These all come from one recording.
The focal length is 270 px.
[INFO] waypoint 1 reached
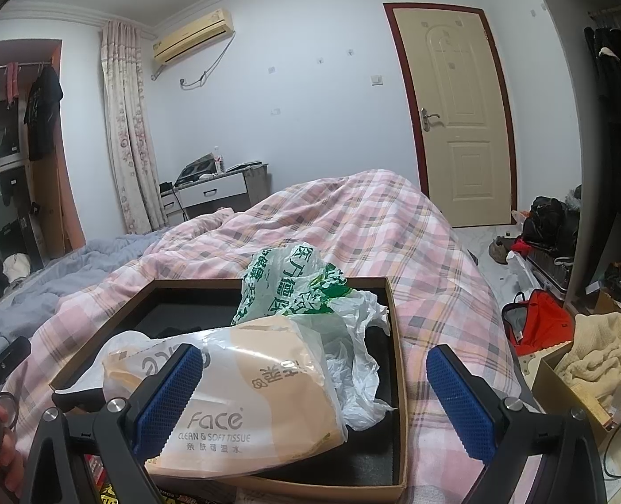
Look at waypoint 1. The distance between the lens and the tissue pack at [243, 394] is 121 mm.
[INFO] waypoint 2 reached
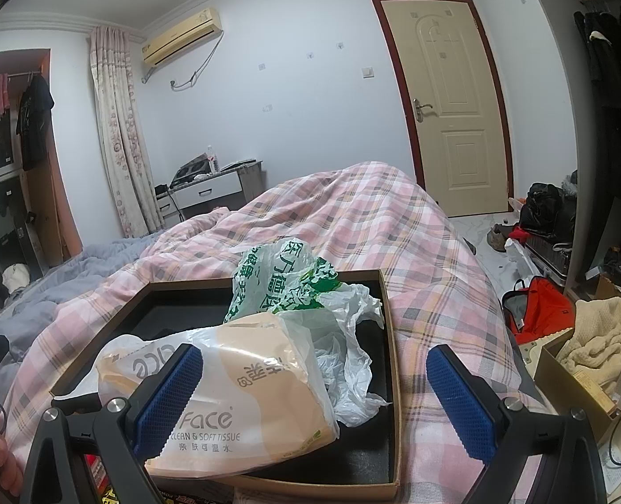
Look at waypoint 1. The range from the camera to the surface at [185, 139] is 2255 mm.
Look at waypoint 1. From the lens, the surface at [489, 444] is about 49 mm away.
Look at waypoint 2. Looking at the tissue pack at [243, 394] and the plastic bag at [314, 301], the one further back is the plastic bag.
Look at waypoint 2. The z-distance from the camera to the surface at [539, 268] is 936 mm.
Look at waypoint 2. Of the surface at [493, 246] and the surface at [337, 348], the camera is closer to the surface at [337, 348].
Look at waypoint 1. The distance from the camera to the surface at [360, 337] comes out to 194 mm.
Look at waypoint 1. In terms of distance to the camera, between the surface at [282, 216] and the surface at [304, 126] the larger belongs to the surface at [304, 126].
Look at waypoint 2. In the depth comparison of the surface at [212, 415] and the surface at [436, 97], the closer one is the surface at [212, 415].
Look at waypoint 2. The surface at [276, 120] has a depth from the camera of 2068 mm.
